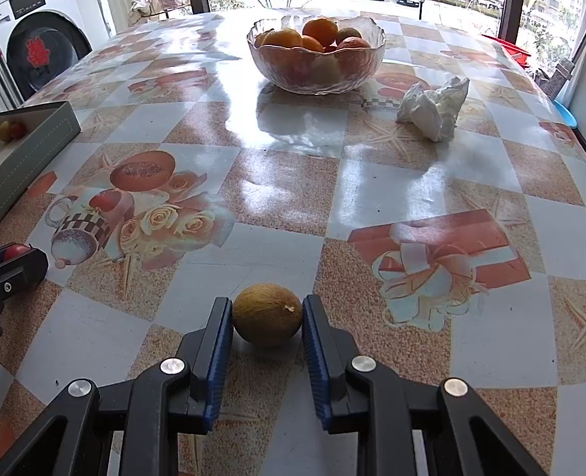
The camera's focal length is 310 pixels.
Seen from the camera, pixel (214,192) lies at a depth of 17.7cm.
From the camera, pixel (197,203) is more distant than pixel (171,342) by 5.0cm.
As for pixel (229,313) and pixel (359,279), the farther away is pixel (359,279).
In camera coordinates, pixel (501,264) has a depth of 13.8cm.
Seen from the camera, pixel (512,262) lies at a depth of 13.8cm.
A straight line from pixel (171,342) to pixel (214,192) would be 9.1cm long.
